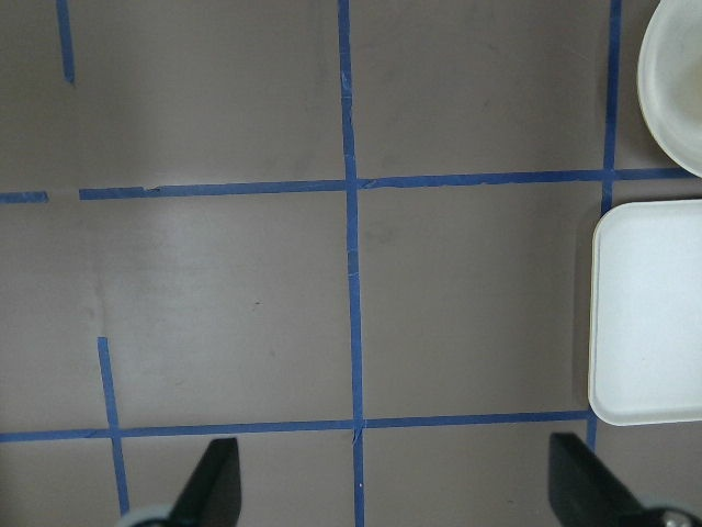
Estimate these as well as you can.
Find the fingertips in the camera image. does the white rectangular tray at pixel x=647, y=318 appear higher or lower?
higher

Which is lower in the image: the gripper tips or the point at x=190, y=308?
the gripper tips

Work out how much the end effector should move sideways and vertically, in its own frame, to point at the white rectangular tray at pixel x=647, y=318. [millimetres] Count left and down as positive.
(-274, 33)

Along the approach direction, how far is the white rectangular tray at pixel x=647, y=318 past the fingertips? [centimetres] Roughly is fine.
34

